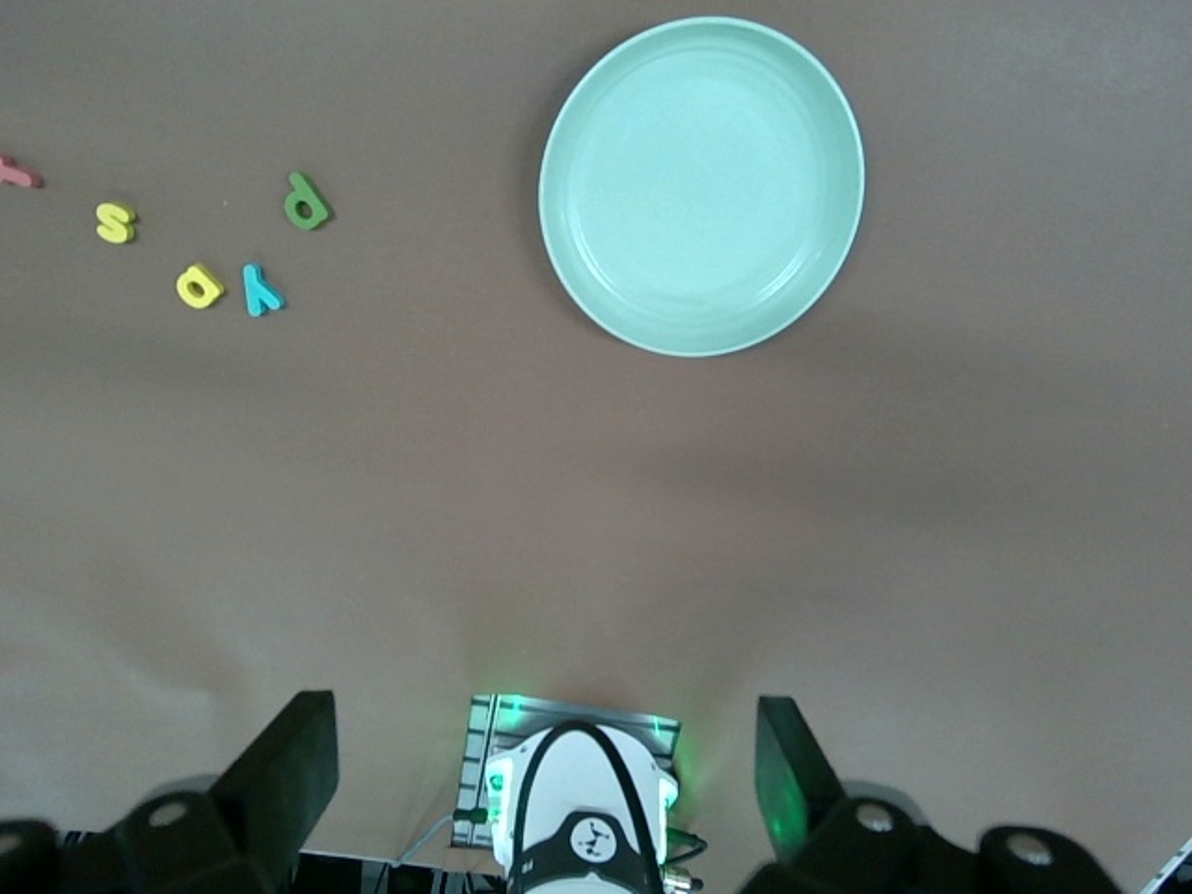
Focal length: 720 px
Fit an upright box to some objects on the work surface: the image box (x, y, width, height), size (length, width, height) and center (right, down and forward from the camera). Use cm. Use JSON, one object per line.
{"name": "turquoise plate", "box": [538, 17, 326, 339], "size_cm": [19.2, 19.1, 2.0], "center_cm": [6.5, -15.5, 45.1]}

